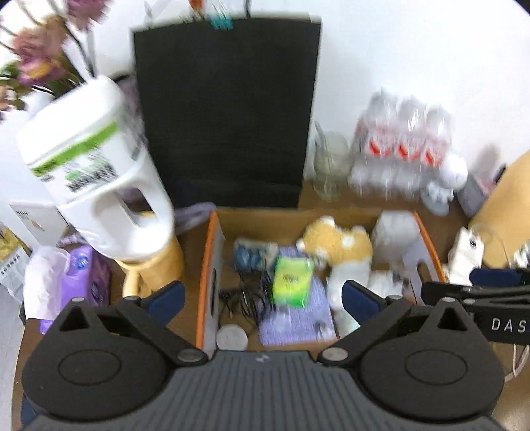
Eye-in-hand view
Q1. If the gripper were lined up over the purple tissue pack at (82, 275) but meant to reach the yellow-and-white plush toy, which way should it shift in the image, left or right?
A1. Right.

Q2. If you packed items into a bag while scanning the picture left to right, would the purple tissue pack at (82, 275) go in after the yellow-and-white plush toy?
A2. No.

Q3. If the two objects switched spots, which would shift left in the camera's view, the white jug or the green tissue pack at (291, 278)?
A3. The green tissue pack.

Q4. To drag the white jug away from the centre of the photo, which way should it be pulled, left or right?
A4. Left.

